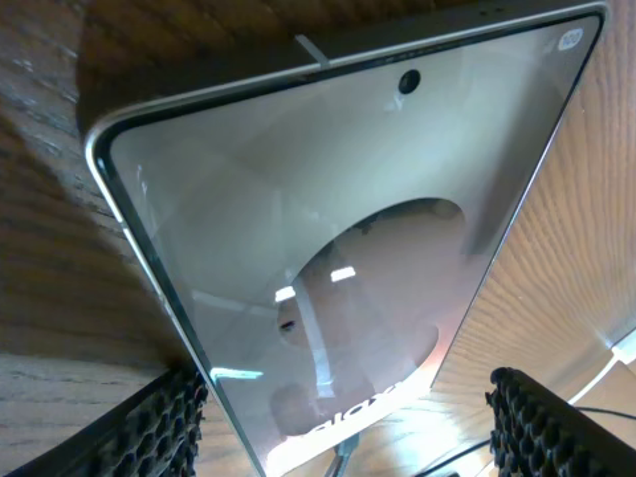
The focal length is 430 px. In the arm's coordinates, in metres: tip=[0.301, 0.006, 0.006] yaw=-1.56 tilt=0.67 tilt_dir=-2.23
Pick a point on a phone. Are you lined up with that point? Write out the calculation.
Phone: pixel (326, 225)
Where the gripper would land if lowered vertically: (324, 349)
Error right in the image ~ 0.001 m
Error up in the image ~ 0.043 m
Image right, in the arm's axes = (cos(yaw), sin(yaw)) = (cos(-1.56), sin(-1.56)) = (0.011, -1.000)
Image up, in the arm's axes = (-sin(yaw), cos(yaw)) = (1.000, 0.011)
Move = error right * image right + error up * image up = 0.001 * (0.011, -1.000) + 0.043 * (1.000, 0.011) = (0.043, -0.001) m
New position = tip + move = (0.301, 0.006) + (0.043, -0.001) = (0.344, 0.005) m
Distance to move = sqrt(0.043**2 + (-0.001)**2) = 0.043 m
Lined up (within 0.02 m)? 0.043 >= 0.02, so no
